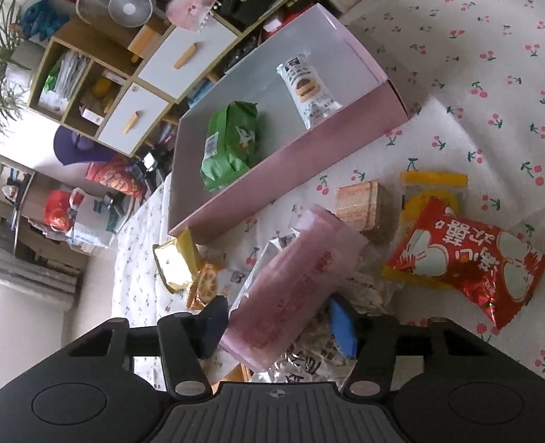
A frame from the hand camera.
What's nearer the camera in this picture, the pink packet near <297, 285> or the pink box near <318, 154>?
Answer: the pink packet
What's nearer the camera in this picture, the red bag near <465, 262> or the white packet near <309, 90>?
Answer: the red bag
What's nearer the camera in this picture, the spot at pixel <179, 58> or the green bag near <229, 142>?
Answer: the green bag near <229, 142>
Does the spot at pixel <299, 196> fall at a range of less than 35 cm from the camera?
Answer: yes
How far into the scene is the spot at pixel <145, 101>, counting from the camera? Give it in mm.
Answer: around 1058 mm
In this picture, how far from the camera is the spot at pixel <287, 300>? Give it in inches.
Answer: around 5 in
